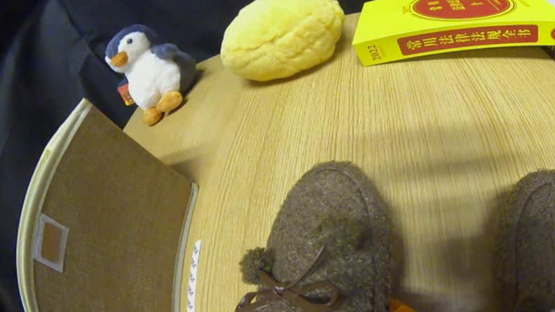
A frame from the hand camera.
Query: How far back from the lens is the yellow bun near [282, 34] in mm?
Result: Close to 297mm.
Query: What's the depth to the table near [469, 121] in mm?
Result: 199mm.
Query: Identify the one closer to the camera: the point at [296, 27] or the point at [228, 258].
Result: That would be the point at [228, 258].
Query: what is distance of the point at [196, 213] to the camera
[mm]
Result: 293mm, roughly.
Query: If I'm looking through this camera, how far away is the point at [485, 86] in mm?
Result: Somewhere near 211mm.
